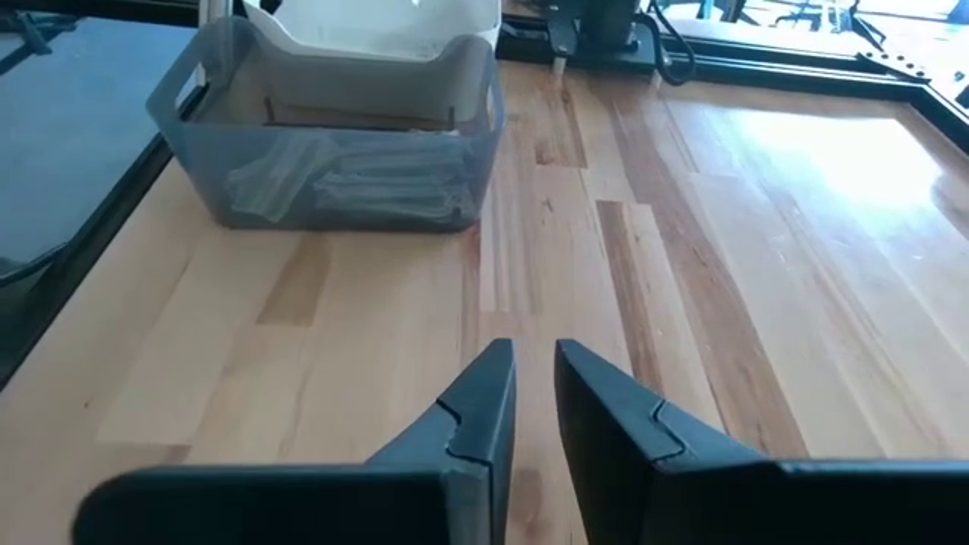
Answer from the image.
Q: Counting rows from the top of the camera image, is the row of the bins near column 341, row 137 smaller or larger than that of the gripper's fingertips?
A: The row number is smaller for the bins near column 341, row 137.
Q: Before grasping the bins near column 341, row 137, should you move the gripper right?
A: Nope
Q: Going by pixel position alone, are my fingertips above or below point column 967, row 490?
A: The fingertips appear above point column 967, row 490 in the shot.
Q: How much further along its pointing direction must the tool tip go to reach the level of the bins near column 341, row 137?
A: 7.4 in or so.
